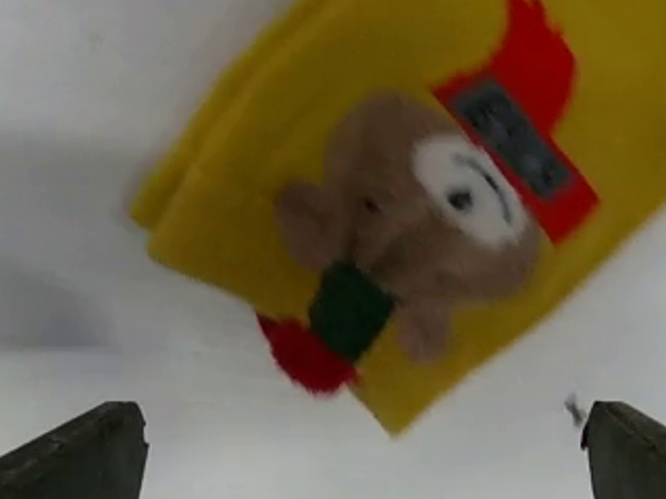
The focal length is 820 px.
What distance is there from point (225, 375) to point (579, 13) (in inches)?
3.99

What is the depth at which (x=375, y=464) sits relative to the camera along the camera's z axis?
20.2 centimetres

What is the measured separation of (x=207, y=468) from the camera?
19.0 cm

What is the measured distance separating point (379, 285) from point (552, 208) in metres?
0.037

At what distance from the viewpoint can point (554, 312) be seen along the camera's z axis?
0.190m

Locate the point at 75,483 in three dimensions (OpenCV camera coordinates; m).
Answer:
(-0.038, 0.035, 0.121)

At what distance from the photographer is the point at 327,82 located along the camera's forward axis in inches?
5.50

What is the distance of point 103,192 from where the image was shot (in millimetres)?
151

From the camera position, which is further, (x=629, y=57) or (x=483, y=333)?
(x=483, y=333)

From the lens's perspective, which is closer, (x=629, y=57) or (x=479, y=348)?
(x=629, y=57)

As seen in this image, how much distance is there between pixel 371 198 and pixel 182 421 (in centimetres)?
7.0

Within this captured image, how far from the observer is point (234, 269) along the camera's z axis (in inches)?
6.21

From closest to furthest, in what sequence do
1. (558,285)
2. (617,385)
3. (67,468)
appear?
(67,468), (558,285), (617,385)

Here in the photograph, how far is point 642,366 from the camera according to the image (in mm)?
207

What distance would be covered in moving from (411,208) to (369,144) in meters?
0.015

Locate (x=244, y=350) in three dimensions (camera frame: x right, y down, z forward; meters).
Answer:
(-0.019, 0.022, 0.175)

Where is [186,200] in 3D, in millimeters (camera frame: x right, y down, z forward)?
(-26, -8, 150)

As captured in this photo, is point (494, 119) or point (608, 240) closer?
point (494, 119)

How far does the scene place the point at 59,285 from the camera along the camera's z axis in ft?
0.520

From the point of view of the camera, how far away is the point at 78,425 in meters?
0.131

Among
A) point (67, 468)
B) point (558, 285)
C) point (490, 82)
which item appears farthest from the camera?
point (558, 285)

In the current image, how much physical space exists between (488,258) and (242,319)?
2.06 inches

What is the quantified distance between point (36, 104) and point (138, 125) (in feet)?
0.054
